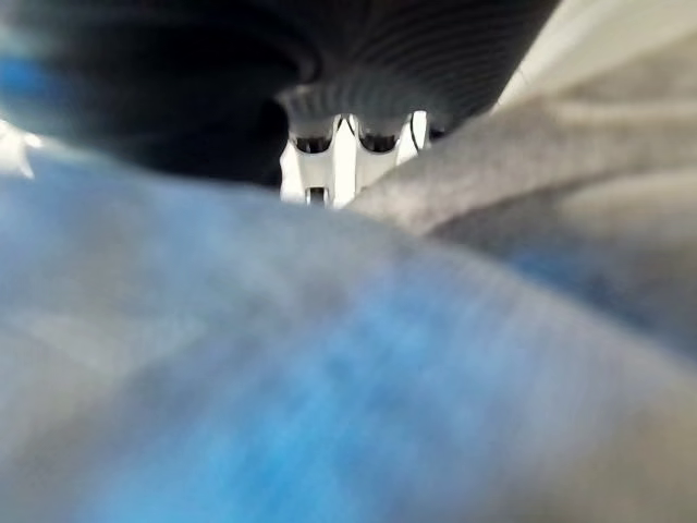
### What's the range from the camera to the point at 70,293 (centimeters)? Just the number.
6.2

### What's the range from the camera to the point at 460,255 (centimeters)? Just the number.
7.5

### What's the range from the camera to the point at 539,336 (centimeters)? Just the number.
6.2

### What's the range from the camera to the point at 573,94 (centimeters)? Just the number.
9.5

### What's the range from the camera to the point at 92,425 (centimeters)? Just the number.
5.3

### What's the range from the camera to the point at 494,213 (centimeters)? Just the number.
8.7

